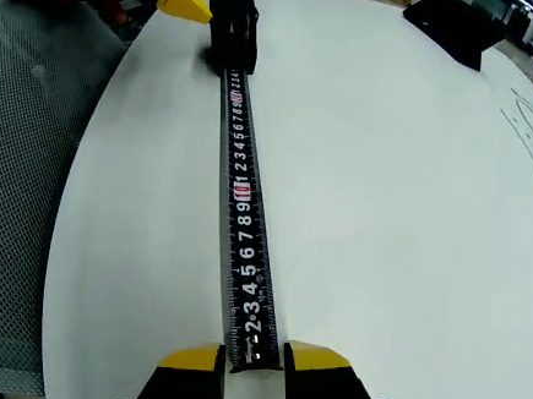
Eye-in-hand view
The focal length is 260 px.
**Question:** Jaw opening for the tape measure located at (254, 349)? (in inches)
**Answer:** about 0.9 inches

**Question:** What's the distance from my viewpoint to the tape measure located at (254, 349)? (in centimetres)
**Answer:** about 11.4 centimetres

